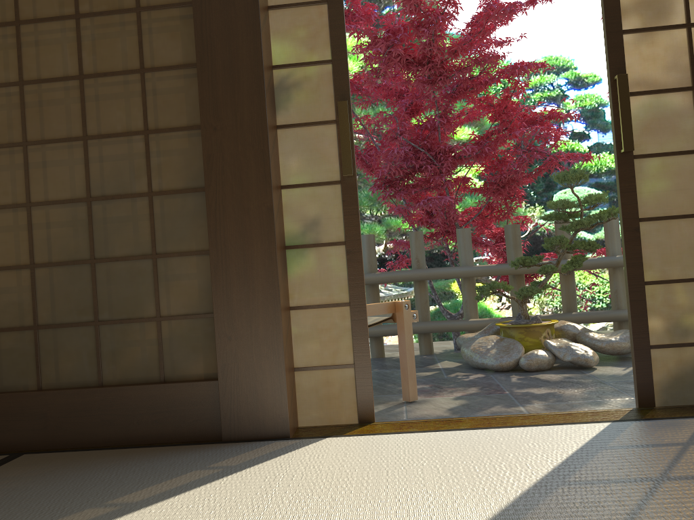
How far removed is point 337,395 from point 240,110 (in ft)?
3.90

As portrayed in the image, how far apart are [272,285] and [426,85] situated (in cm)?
333

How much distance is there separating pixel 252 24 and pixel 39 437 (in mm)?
1813

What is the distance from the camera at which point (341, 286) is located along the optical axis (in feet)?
8.04

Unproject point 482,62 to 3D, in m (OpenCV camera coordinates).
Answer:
(1.10, -1.61, 4.90)

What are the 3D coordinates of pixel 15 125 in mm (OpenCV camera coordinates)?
(-1355, -549, 2455)

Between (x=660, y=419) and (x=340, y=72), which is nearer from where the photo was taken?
(x=660, y=419)

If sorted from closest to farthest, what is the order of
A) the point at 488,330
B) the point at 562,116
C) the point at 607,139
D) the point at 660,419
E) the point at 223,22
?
the point at 660,419
the point at 223,22
the point at 488,330
the point at 562,116
the point at 607,139

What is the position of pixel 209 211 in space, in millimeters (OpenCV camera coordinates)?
(-526, -185, 2290)

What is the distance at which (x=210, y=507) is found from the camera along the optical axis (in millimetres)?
1594

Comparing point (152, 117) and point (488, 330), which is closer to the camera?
point (152, 117)

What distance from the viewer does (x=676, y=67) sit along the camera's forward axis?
2.37 meters

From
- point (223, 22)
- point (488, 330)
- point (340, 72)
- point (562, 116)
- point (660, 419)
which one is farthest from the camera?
point (562, 116)

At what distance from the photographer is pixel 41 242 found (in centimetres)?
243

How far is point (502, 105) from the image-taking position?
5827 millimetres

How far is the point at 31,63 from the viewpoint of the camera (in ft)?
8.06

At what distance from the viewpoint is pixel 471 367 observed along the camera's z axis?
4.17 m

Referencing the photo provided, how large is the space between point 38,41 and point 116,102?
42 centimetres

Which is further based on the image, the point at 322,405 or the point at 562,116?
the point at 562,116

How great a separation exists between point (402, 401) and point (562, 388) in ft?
2.86

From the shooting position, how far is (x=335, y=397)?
2.44 meters

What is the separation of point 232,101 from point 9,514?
5.04 ft

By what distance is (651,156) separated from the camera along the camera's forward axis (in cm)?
236
